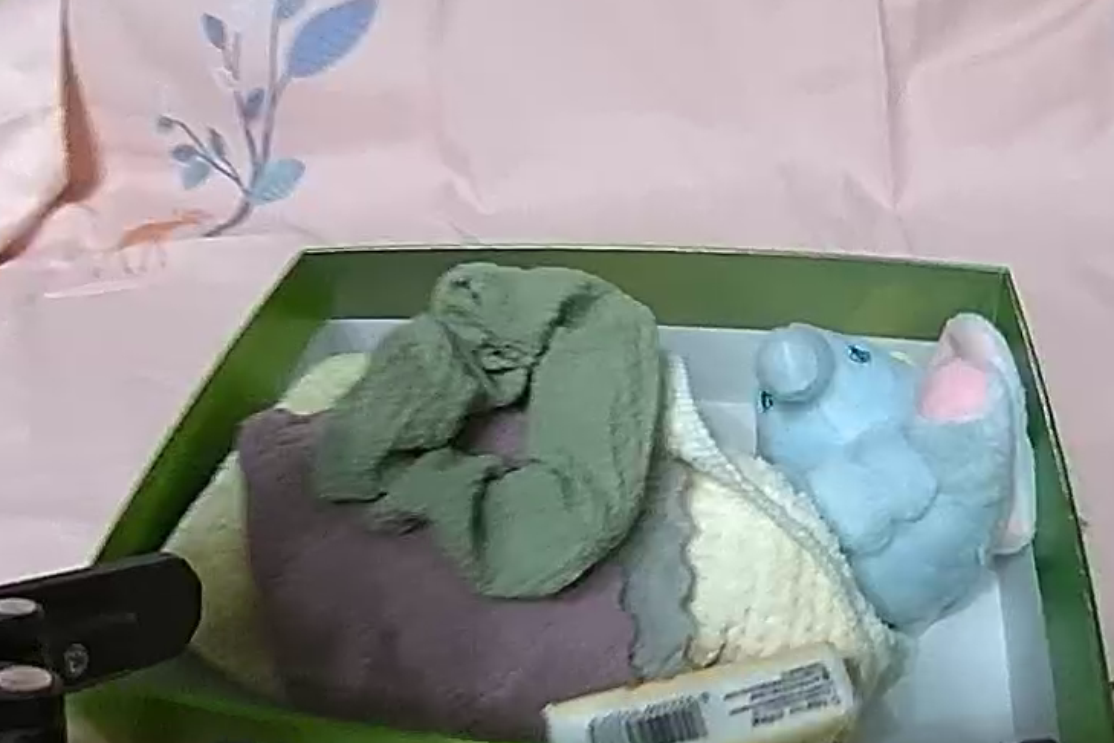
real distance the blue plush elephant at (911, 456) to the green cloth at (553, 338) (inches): 4.1
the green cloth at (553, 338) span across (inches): 3.1
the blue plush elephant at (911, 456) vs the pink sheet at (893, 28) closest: blue plush elephant
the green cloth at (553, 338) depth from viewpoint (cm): 25.3
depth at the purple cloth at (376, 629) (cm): 23.5
